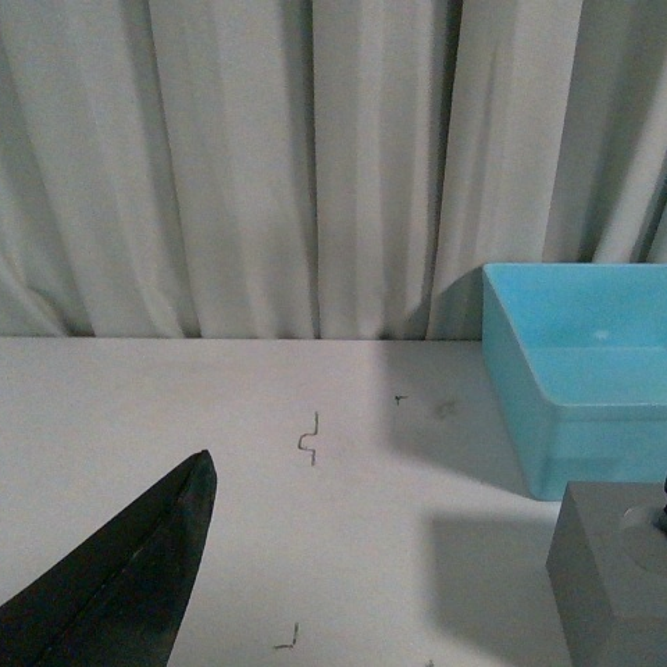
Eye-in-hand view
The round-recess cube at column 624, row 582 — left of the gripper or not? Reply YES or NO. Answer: NO
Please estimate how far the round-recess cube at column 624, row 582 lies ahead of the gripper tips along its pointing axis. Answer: ~4.0 inches
